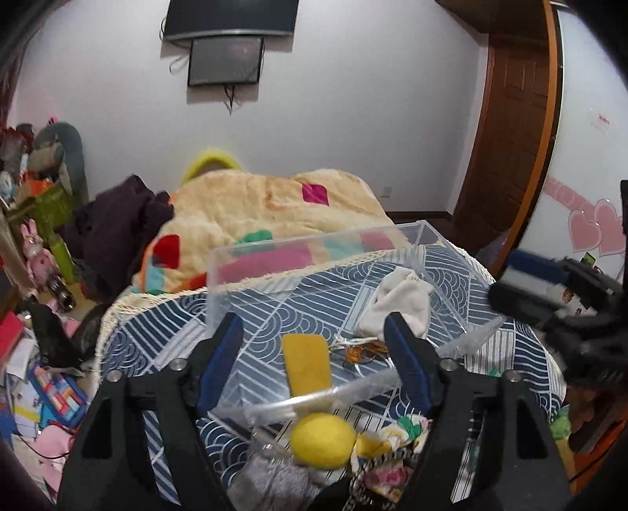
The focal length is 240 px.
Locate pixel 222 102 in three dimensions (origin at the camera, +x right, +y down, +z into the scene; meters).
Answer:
(-0.526, -0.868, 1.108)

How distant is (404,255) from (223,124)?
52.32 inches

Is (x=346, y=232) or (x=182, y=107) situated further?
(x=182, y=107)

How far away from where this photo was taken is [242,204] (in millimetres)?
648

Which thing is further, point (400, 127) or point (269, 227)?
point (400, 127)

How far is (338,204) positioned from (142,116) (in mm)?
1262

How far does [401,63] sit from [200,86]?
53.09 inches

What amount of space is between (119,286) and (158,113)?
1.117m

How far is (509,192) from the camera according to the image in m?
1.471

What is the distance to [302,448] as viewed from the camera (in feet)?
0.411

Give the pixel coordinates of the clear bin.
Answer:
(314, 244)

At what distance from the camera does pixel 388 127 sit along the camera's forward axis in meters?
1.528

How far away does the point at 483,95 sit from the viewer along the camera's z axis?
144.5cm

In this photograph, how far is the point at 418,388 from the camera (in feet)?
0.231

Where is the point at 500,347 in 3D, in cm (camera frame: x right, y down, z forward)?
(22.9, 11.5, 21.5)

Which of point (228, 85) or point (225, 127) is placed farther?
point (225, 127)

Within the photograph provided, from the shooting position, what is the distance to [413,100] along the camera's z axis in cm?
144.3

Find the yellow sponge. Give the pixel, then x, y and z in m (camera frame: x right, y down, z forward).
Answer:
[307,363], at (-0.005, 0.088, 0.181)

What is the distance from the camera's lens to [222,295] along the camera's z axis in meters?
0.213
